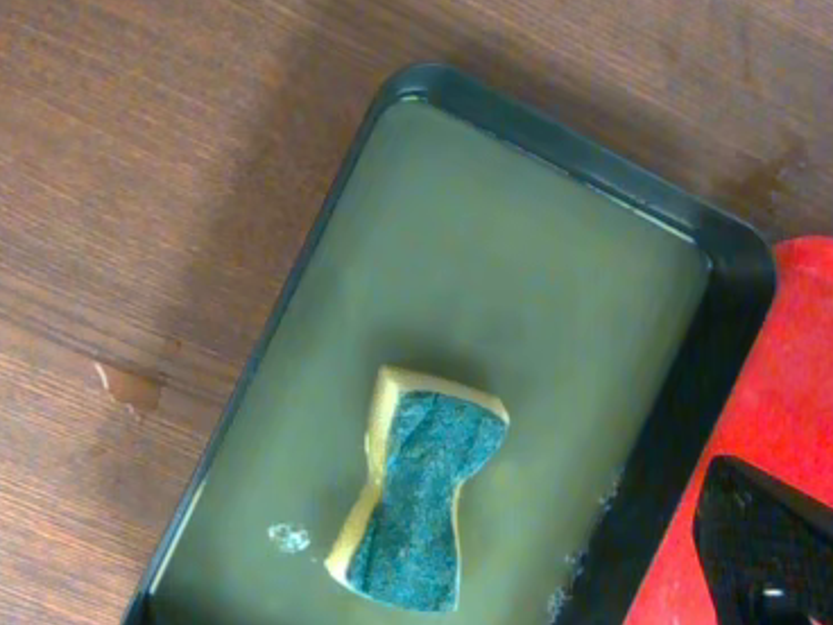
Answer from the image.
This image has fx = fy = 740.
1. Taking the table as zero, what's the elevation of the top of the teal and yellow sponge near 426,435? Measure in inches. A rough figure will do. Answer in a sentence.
Measured up from the table, the highest point of the teal and yellow sponge near 426,435 is at 1 inch.
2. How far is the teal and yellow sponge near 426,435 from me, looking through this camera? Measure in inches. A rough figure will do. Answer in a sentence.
The scene depth at the teal and yellow sponge near 426,435 is 12 inches.
